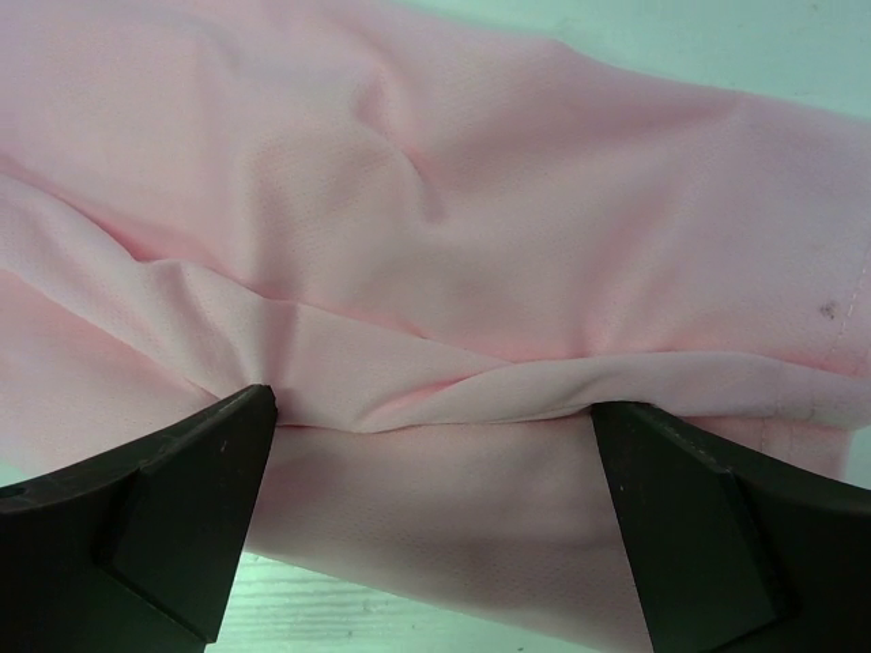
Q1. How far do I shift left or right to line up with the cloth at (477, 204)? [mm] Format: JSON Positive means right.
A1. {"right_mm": 13}

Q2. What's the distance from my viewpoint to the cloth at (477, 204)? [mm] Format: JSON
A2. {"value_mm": 154}

